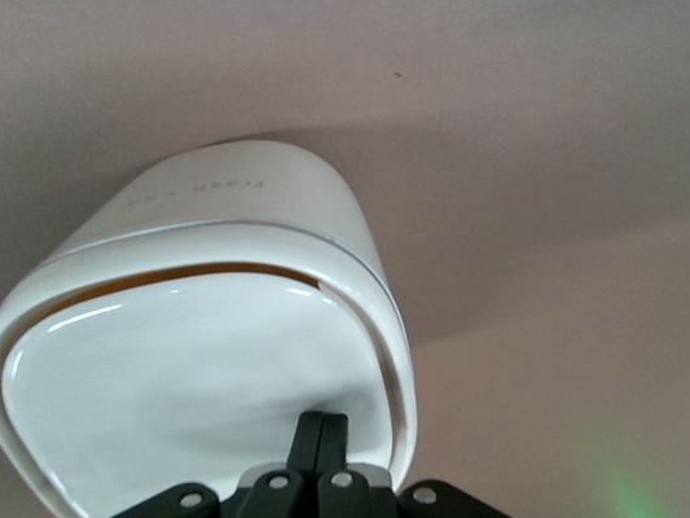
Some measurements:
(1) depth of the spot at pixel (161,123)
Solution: around 9.4 inches
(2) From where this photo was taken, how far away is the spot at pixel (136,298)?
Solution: around 4.9 inches
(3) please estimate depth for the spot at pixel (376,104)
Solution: around 9.5 inches
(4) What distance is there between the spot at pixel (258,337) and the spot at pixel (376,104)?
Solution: around 5.9 inches
